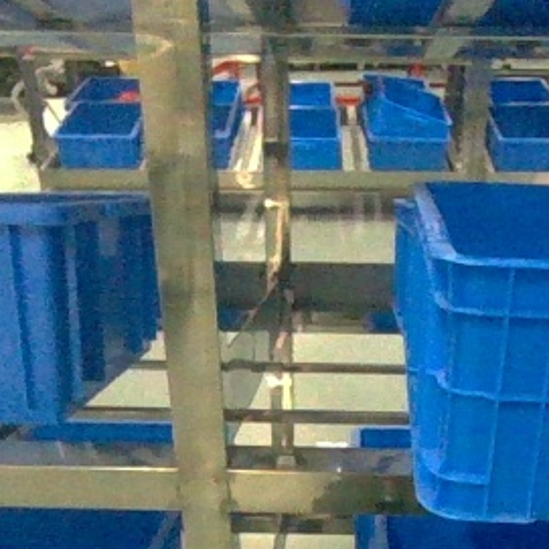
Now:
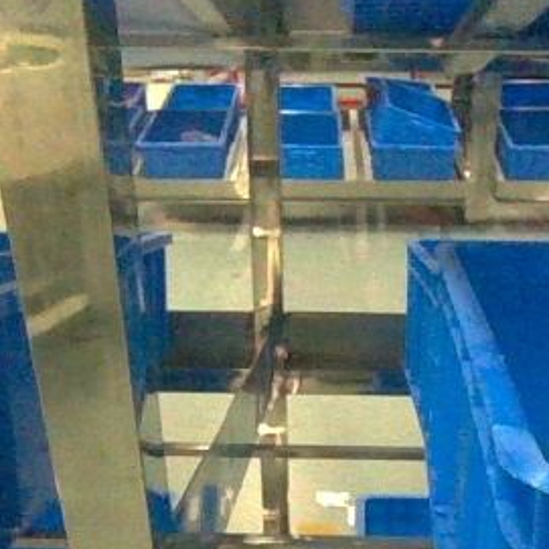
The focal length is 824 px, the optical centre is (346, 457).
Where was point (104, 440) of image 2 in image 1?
[193, 266]
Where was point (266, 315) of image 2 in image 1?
[276, 265]
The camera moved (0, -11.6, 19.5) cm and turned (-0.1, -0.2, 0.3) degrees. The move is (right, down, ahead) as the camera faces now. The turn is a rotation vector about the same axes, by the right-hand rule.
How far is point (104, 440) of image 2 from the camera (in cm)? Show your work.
In image 1: (193, 266)
Lens distortion: small
Corrected for the turn = (193, 266) rotated by (0.1, 0.2, -0.3) degrees = (195, 265)
Parallax in y = 265 - 440 = -175 px
Pixels from centre = 265 - 457 = -192 px
Depth = (focal length * move down - pixels from centre * move ahead) / parallax = (824 * (-11.6) - (-192) * 19.5) / (-175) = (-9558.4 - (-3744)) / (-175) = -5814.4 / (-175) = 33.2 cm
